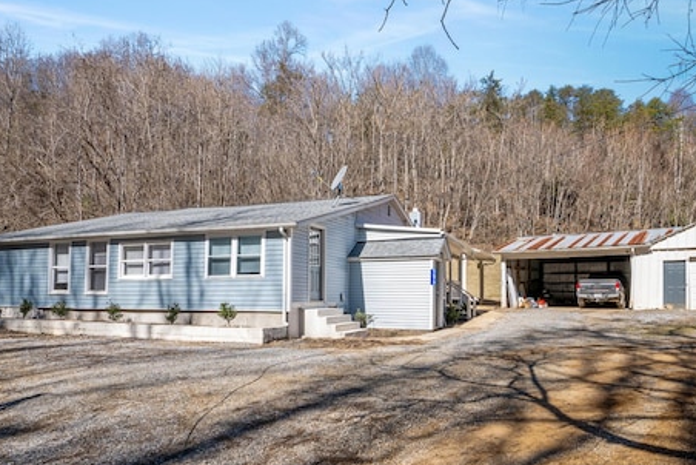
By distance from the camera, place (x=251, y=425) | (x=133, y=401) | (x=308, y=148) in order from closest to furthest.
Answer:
1. (x=251, y=425)
2. (x=133, y=401)
3. (x=308, y=148)

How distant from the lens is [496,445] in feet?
16.5

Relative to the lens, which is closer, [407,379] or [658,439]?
[658,439]

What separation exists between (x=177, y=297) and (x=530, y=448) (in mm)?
12056

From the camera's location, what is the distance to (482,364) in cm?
930

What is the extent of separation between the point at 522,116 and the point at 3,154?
30.4m

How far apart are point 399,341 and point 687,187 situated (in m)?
26.4

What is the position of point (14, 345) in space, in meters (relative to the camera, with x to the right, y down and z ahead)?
(-6.90, 2.35, 12.33)

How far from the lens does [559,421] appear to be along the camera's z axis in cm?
573

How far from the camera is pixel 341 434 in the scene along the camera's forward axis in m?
5.62

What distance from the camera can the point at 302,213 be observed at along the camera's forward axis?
15895 millimetres

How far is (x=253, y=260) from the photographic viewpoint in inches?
575

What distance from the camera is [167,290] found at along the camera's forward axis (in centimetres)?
1558

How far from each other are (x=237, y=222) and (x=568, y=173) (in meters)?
23.5

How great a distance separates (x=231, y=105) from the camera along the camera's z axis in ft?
104

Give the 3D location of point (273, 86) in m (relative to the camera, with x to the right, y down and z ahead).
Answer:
(-4.28, -8.38, 34.14)

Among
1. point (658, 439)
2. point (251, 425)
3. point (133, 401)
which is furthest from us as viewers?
point (133, 401)

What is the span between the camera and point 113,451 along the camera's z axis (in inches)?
209

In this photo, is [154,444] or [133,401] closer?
[154,444]

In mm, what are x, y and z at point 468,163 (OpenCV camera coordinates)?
(6644, -3750, 31843)

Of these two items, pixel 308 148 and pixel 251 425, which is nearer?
pixel 251 425

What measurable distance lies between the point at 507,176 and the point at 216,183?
1581cm

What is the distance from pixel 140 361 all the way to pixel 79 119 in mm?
23803
